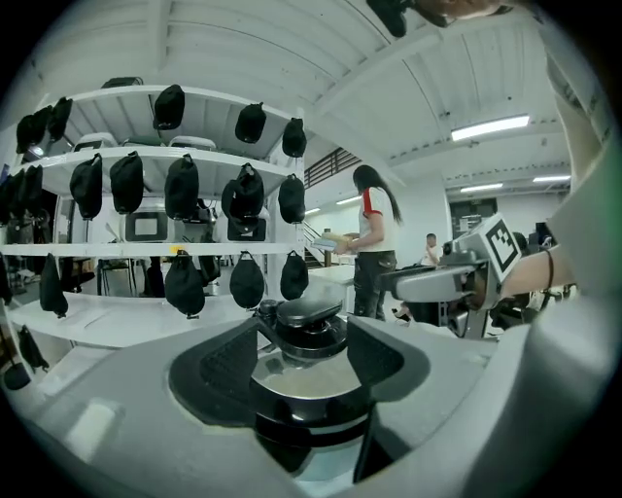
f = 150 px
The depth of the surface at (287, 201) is 0.700 m.
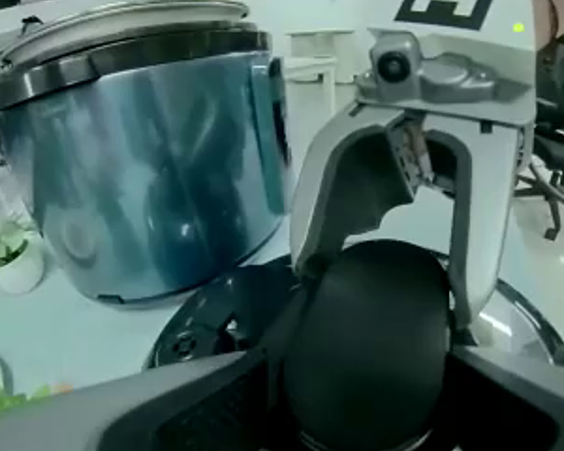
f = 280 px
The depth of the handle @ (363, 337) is 0.097 m.
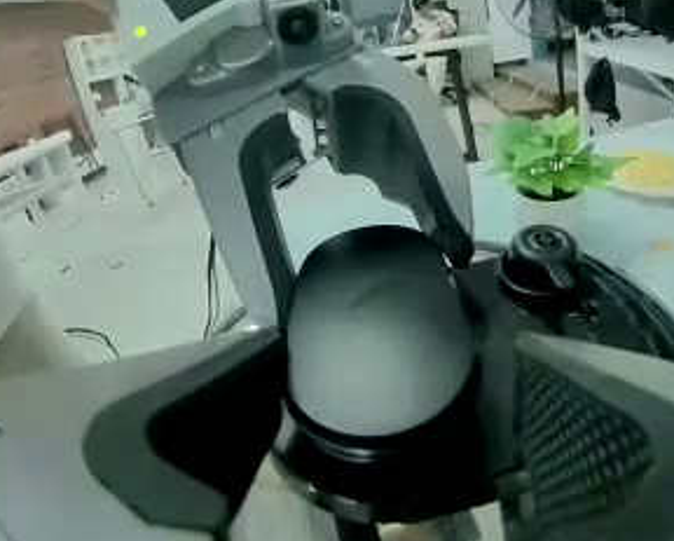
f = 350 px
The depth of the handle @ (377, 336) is 0.100 m.
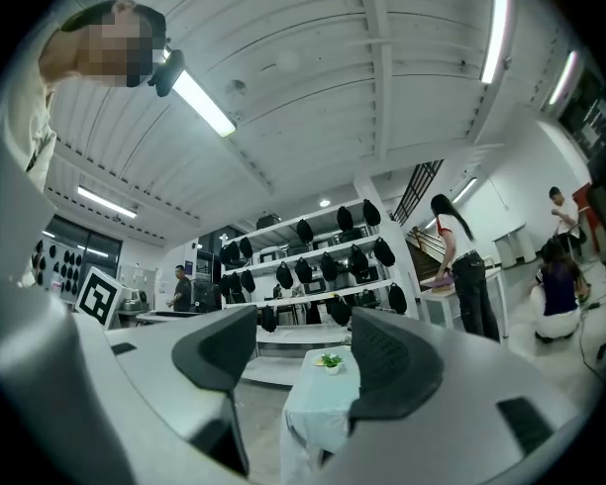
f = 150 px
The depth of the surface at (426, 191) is 3.581 m.
